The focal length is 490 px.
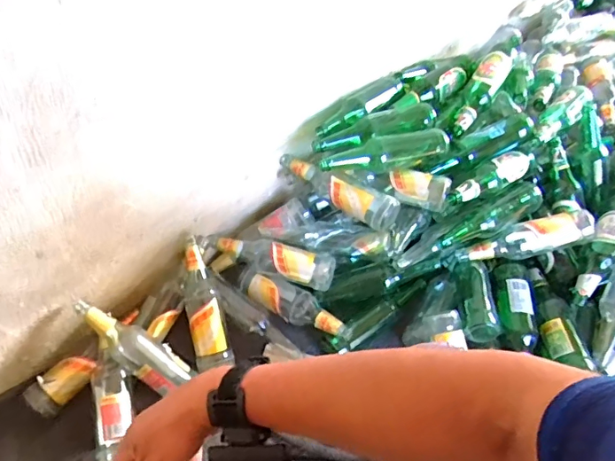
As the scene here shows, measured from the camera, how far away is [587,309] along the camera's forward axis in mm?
958

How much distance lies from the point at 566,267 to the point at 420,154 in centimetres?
36.6

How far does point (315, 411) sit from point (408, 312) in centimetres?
71.8

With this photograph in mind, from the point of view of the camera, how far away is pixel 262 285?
0.993m

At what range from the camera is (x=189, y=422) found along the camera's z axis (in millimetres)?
431

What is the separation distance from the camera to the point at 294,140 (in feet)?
3.343

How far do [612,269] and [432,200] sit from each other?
0.353m

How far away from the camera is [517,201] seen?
3.325ft

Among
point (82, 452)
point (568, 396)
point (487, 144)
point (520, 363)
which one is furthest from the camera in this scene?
point (487, 144)

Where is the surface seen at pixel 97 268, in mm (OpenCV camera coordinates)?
(-363, 65, 857)

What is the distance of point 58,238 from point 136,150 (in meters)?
0.179

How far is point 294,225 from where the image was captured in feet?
3.395

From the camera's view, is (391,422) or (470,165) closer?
(391,422)

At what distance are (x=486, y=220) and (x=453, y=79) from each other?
347 mm

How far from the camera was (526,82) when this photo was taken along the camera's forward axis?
1.089 metres

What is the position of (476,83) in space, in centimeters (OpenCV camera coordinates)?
(36.8, -31.9, 107.2)

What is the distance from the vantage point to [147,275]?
0.959 meters

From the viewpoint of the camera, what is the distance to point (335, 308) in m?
1.058

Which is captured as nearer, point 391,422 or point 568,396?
point 568,396

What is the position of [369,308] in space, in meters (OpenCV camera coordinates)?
(0.128, 0.161, 1.024)

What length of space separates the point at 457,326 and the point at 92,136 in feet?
2.244

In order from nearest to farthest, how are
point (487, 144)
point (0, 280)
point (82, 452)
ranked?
point (0, 280)
point (82, 452)
point (487, 144)

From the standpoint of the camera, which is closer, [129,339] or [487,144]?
[129,339]
